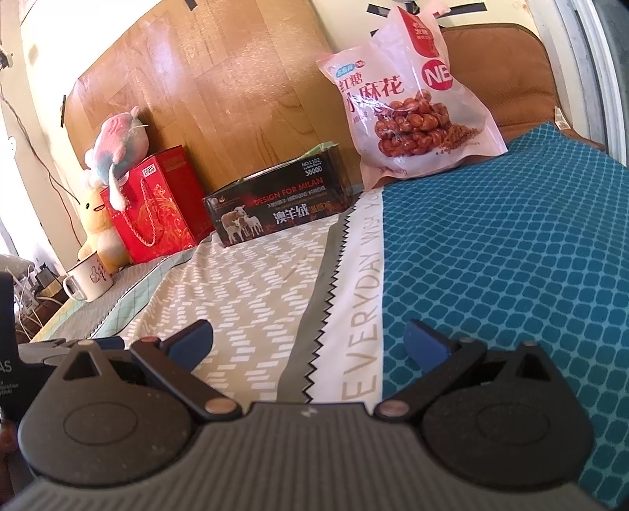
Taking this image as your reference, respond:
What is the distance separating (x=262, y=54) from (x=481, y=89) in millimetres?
386

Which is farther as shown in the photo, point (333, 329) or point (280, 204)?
point (280, 204)

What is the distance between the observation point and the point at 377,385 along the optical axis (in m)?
0.130

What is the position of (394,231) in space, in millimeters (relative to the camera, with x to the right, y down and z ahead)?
(80, -18, 260)

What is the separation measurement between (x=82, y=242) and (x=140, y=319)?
69.0 centimetres

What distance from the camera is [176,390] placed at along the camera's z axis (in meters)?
0.059

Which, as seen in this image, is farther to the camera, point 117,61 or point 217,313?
point 117,61

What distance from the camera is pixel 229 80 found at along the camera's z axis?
463 millimetres

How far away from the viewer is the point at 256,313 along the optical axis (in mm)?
232

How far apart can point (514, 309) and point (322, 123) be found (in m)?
0.446

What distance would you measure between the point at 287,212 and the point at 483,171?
10.22 inches

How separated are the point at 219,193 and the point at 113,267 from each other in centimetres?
41.0

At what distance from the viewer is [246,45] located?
42.3cm

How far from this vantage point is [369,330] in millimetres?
165

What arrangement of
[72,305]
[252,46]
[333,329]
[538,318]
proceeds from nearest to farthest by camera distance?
[538,318], [333,329], [252,46], [72,305]

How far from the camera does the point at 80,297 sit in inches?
19.24

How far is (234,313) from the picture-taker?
0.246 meters

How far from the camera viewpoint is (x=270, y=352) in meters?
0.183

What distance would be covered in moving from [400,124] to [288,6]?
307 millimetres

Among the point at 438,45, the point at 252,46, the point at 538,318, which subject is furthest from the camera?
the point at 252,46

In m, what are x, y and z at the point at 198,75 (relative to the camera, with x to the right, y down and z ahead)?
(-0.213, -0.346, 0.468)

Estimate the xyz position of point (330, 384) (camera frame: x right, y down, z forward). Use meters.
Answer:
(0.012, 0.070, 0.142)

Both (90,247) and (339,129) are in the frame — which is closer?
(339,129)
